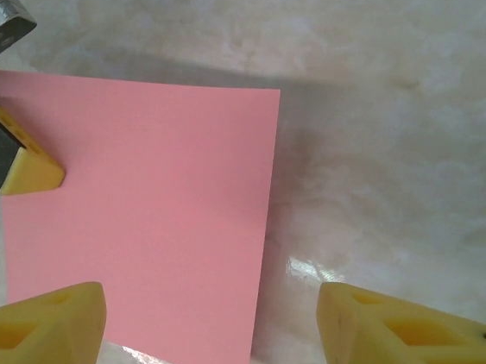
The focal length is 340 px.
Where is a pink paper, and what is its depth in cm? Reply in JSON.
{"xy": [156, 214], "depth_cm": 21.3}
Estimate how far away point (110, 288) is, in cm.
22.8
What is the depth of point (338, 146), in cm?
25.9
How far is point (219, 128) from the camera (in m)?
0.195
